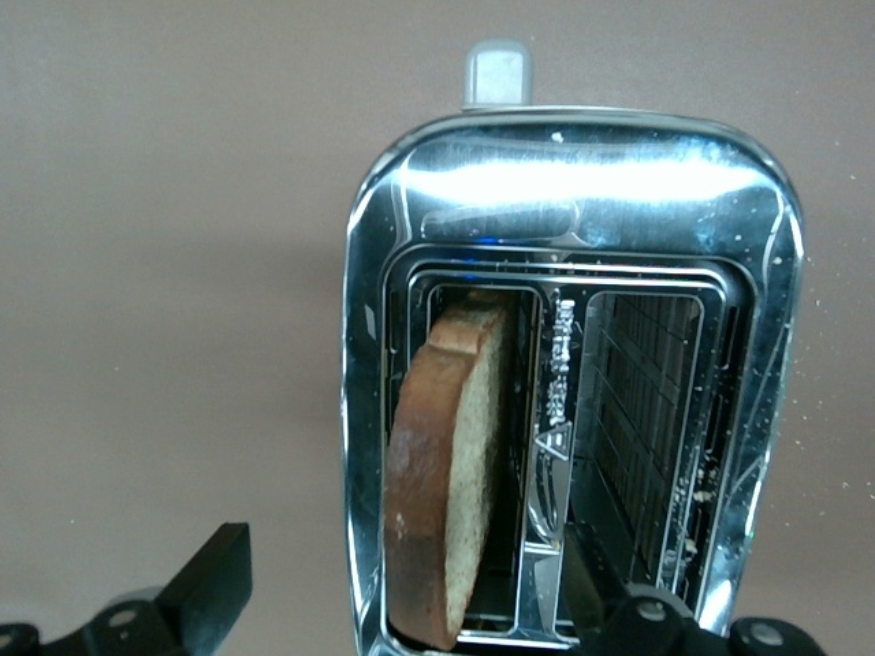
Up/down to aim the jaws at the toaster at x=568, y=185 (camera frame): up
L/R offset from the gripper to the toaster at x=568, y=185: right 0.05 metres
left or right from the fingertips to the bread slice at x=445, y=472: right
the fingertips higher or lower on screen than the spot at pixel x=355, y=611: higher
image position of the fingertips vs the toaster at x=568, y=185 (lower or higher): lower
